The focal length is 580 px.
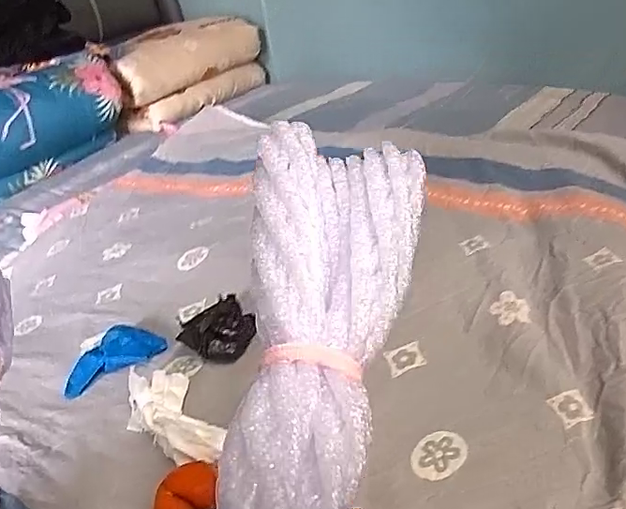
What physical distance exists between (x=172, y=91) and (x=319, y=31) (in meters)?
0.57

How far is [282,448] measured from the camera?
114 mm

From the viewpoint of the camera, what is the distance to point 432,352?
20.59 inches

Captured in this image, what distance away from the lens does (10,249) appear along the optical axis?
110.7 cm

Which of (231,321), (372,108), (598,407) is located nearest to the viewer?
(598,407)

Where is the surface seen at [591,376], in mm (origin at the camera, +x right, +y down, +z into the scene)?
(240, 93, 446)

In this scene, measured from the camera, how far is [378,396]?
491 millimetres

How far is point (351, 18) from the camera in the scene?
1.91m

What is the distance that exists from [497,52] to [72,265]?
135.5cm

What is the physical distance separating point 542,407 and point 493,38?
1456 millimetres

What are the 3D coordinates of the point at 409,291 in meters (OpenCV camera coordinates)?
(0.101, 0.038, 0.601)

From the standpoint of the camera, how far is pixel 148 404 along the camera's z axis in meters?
0.51

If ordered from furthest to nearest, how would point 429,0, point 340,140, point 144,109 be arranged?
point 144,109
point 429,0
point 340,140

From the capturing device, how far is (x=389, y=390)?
0.49 meters

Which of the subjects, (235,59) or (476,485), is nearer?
(476,485)

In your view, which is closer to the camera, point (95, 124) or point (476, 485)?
point (476, 485)

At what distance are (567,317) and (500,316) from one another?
6.6 cm

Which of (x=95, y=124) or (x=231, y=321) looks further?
(x=95, y=124)

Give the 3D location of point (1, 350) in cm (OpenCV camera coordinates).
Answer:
(-13.3, 3.6, 21.8)

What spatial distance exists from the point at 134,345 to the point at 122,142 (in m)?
1.33

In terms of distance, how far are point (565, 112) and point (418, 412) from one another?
3.548 feet

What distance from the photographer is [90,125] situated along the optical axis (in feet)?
5.43

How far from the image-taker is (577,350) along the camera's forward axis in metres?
0.47
